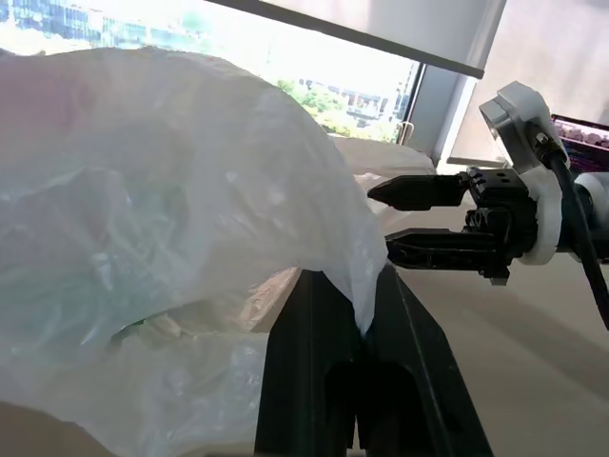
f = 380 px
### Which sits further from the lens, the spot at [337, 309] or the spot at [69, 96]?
The spot at [69, 96] is further.

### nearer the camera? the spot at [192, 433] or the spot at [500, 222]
The spot at [192, 433] is in front.

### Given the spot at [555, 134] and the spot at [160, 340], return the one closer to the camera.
the spot at [160, 340]

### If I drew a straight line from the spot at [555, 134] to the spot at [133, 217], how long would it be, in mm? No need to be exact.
The distance is about 230 mm.

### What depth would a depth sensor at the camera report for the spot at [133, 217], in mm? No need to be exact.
I'd say 107 mm.

